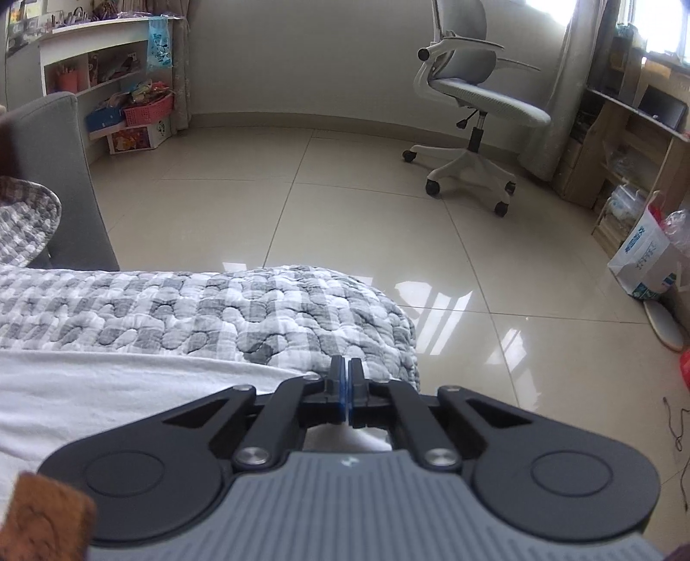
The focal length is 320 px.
Input: closest to cam between the grey office chair at (469,99) and the garment at (107,396)? Answer in a sentence.
Output: The garment sits closer.
Input: Estimate how far from the lens the spot at pixel (194,84) is. Tell me briefly.
Output: Roughly 1.448 m from the viewpoint.
Input: How far does the camera sit from the spot at pixel (557,193)? Tell me briefly.
Output: About 1.548 m from the camera.
